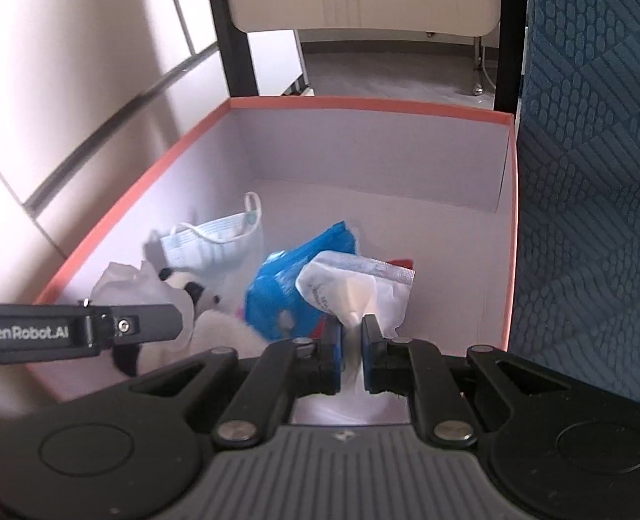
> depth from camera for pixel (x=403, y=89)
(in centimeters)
The camera is 143.2 centimeters from pixel (x=403, y=89).
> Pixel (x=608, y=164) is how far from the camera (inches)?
Around 9.7 inches.
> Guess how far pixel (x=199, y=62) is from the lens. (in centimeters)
53.2 centimeters.
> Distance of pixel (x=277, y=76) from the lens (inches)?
30.2 inches from the camera.
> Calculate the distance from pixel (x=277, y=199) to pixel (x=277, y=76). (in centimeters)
It comes to 49.3 centimeters.
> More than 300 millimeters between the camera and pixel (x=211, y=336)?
No
